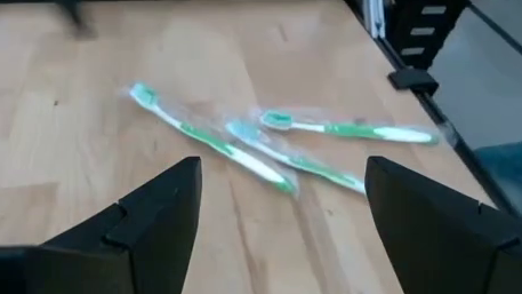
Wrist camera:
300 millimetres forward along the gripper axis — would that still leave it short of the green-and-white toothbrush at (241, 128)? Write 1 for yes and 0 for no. 0
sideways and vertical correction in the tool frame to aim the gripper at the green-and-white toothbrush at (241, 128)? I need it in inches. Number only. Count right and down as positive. [-0.7, 3.6]
